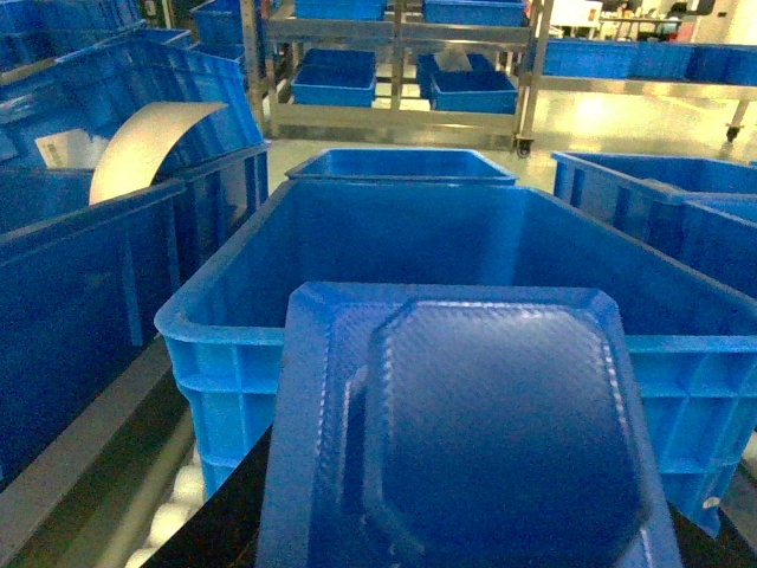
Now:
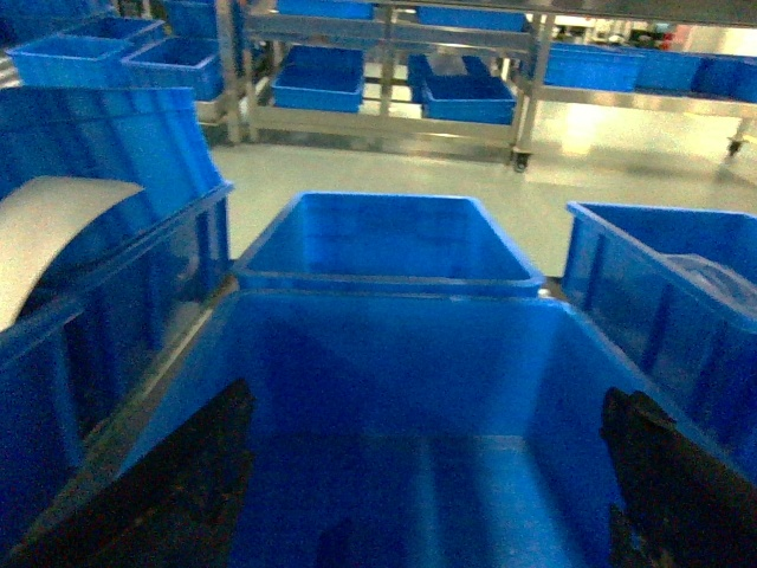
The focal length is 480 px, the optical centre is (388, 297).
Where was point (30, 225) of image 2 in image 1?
[154, 127]
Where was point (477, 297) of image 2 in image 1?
[467, 182]
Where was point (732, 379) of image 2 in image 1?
[664, 243]
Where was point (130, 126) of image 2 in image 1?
[202, 80]
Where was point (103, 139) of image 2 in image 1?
[187, 84]
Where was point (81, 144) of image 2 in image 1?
[174, 85]
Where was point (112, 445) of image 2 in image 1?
hidden
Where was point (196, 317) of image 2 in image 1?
hidden
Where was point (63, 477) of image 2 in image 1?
hidden
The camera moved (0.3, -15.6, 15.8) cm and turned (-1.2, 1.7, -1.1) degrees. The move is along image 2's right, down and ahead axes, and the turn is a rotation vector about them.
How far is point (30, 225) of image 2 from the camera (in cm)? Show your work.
Same point in image 1: (154, 127)
Lens distortion: small
With the camera's turn undone = (154, 127) rotated by (1.2, -1.7, 1.1) degrees = (138, 108)
Shift in y = 108 - 225 = -117 px
Pixels from centre = 108 - 297 = -189 px
Depth = (focal length * move down - pixels from centre * move ahead) / shift = (480 * (-15.6) - (-189) * 15.8) / (-117) = (-7488 - (-2986.2)) / (-117) = -4501.8 / (-117) = 38.5 cm
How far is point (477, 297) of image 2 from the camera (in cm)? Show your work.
Same point in image 1: (467, 182)
Lens distortion: small
With the camera's turn undone = (467, 182) rotated by (1.2, -1.7, 1.1) degrees = (455, 173)
Shift in y = 173 - 297 = -124 px
Pixels from centre = 173 - 297 = -124 px
Depth = (focal length * move down - pixels from centre * move ahead) / shift = (480 * (-15.6) - (-124) * 15.8) / (-124) = (-7488 - (-1959.2)) / (-124) = -5528.8 / (-124) = 44.6 cm
